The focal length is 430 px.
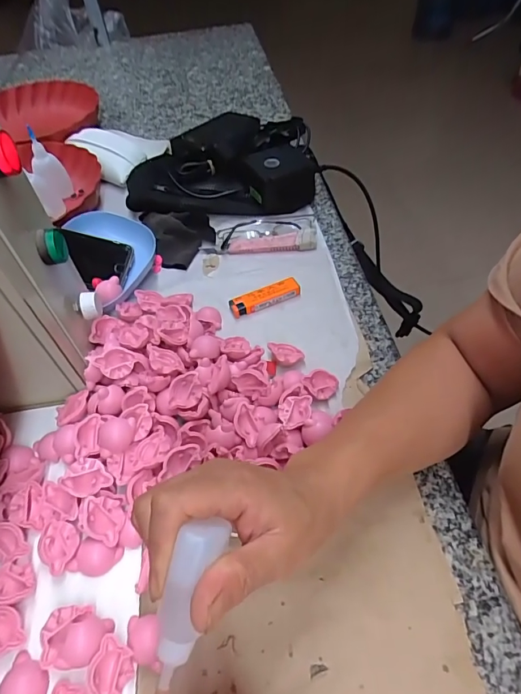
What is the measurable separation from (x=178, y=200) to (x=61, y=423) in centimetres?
34.0

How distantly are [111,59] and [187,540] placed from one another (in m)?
1.27

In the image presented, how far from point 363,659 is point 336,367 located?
235 mm

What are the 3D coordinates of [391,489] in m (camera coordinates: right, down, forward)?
(0.107, 0.117, 0.350)

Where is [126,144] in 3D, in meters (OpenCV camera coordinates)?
(-0.209, -0.317, 0.669)

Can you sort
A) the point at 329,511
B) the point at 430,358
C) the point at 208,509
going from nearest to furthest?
the point at 208,509 → the point at 329,511 → the point at 430,358

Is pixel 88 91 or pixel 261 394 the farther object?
pixel 88 91

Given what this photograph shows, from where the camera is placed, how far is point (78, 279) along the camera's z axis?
42.4 centimetres

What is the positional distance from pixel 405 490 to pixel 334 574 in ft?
0.29

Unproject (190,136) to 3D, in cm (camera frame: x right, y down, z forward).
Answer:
(-11.1, -33.4, 67.9)

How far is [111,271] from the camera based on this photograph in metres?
0.51

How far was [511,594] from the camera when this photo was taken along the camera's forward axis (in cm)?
30.4

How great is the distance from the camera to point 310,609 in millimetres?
303

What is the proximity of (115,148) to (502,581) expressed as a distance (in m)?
0.71

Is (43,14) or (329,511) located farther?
(43,14)

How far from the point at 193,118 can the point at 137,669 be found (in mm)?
840

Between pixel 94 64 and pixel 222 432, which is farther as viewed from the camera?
pixel 94 64

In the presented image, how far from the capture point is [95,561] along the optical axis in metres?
0.31

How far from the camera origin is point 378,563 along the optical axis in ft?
1.04

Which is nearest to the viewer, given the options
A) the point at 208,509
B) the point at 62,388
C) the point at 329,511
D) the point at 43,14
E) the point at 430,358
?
the point at 208,509

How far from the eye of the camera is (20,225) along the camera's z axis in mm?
317

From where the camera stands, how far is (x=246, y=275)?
51.5 cm

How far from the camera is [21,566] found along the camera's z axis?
1.017ft
